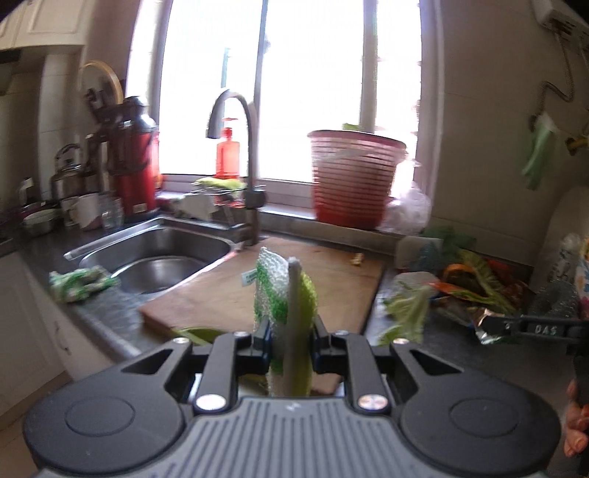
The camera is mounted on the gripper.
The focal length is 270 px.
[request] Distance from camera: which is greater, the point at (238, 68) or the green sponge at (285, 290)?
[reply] The point at (238, 68)
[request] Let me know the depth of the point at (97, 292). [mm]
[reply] Approx. 373 mm
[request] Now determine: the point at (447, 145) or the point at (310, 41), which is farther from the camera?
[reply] The point at (310, 41)
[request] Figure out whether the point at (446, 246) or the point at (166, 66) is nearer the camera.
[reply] The point at (446, 246)
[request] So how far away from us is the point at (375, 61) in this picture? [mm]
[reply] Approx. 603 mm
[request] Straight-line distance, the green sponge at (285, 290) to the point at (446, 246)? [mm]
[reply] Approx. 534 mm
